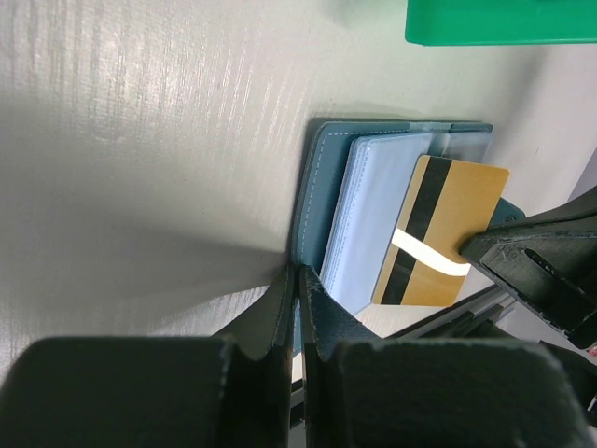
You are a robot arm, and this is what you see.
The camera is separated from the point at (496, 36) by 9.5 cm.
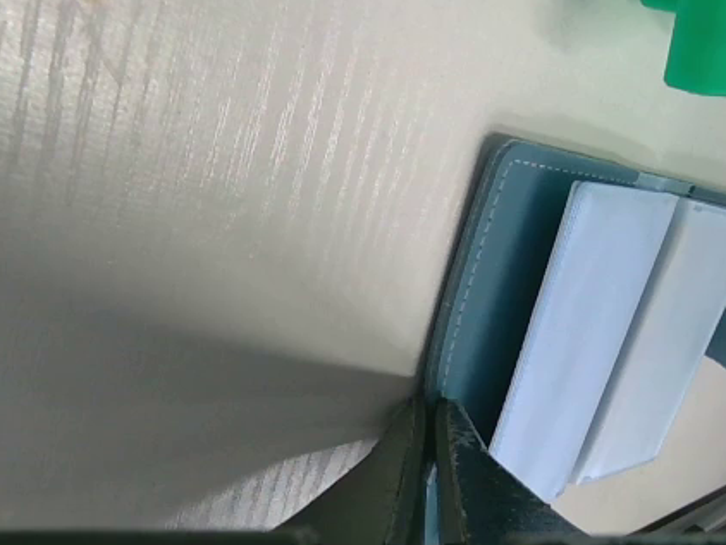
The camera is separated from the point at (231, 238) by 10.2 cm.
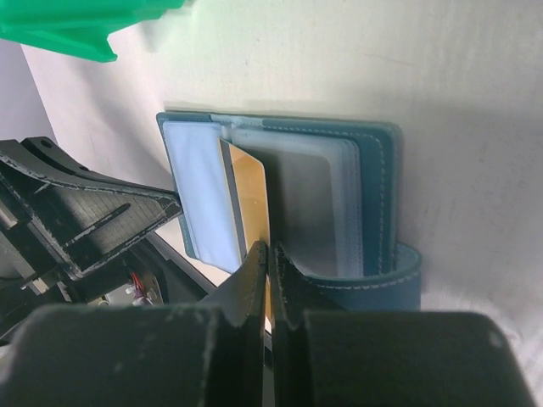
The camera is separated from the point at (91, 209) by 21.8 cm.
